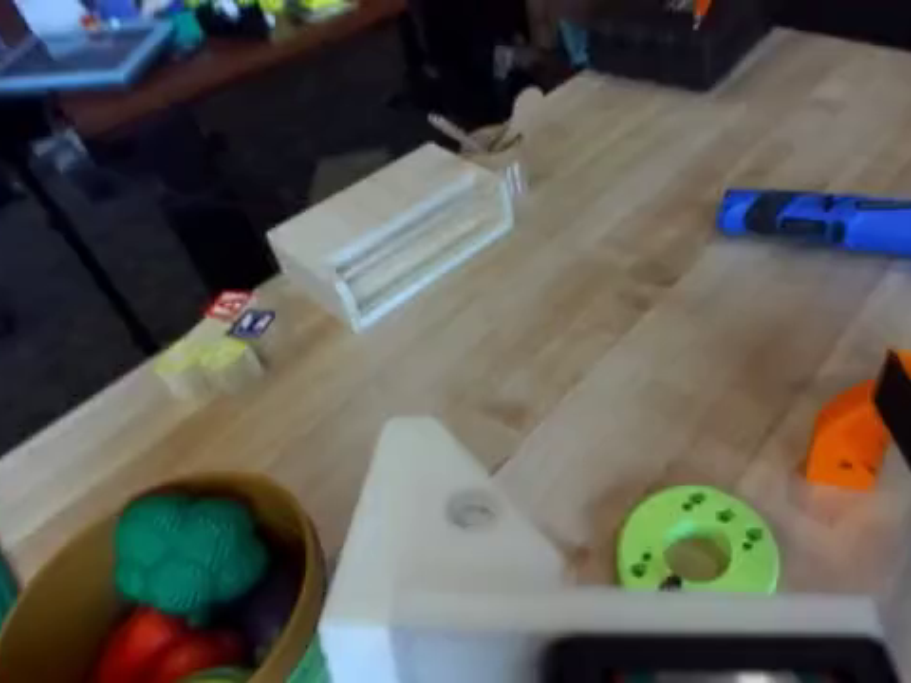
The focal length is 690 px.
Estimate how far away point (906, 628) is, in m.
0.371
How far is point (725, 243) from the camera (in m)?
0.623
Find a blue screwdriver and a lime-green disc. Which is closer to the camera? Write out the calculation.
Blue screwdriver: at (849, 224), depth ≈ 57.1 cm
Lime-green disc: at (695, 541), depth ≈ 41.4 cm
Depths: 41.4 < 57.1
Answer: lime-green disc
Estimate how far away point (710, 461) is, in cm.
46.2
